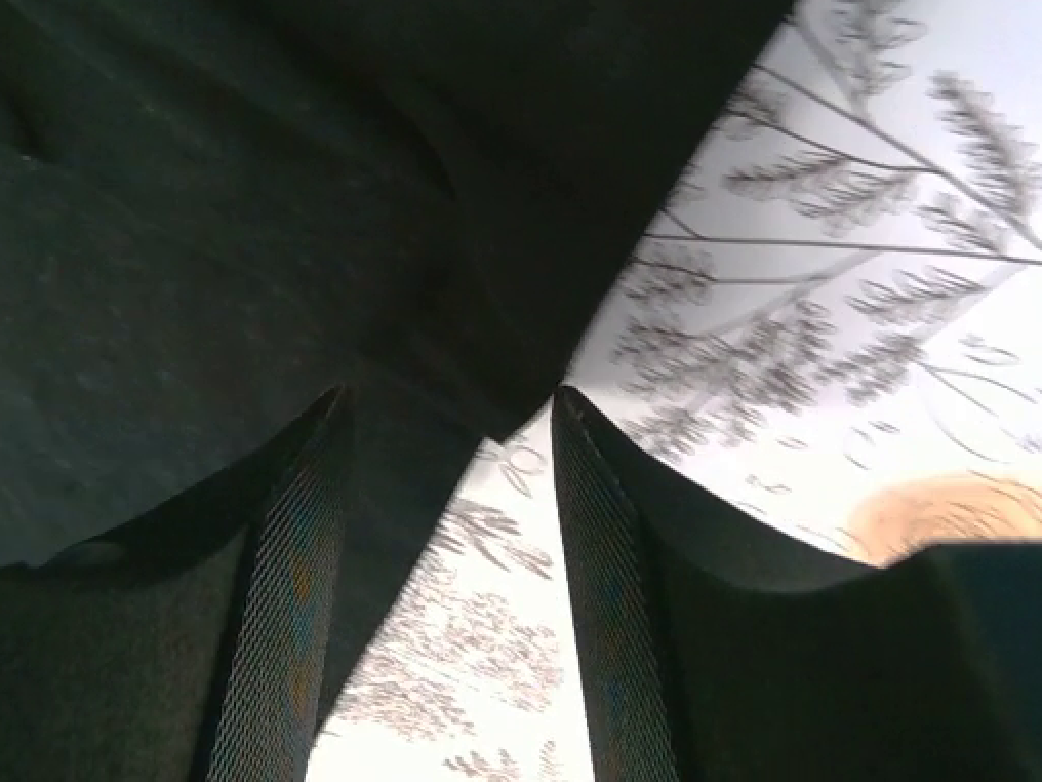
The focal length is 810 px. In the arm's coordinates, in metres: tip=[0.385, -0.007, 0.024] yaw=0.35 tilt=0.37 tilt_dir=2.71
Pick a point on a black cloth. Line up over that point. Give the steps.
Black cloth: pixel (222, 105)
Where the gripper would land: (463, 371)
Offset right in the image ≈ -0.040 m
Offset up in the image ≈ 0.051 m
Image right, in the arm's axes = (cos(yaw), sin(yaw)) = (cos(0.35), sin(0.35)) = (0.939, 0.343)
Image up, in the arm's axes = (-sin(yaw), cos(yaw)) = (-0.343, 0.939)
Move = offset right × image right + offset up × image up = -0.040 × (0.939, 0.343) + 0.051 × (-0.343, 0.939) = (-0.055, 0.034) m
Goal = tip + move = (0.385, -0.007) + (-0.055, 0.034) = (0.330, 0.027) m
Length of the move = √((-0.055)² + 0.034²) = 0.065 m
Already lined up (within 0.02 m)? 0.065 ≥ 0.02, so no
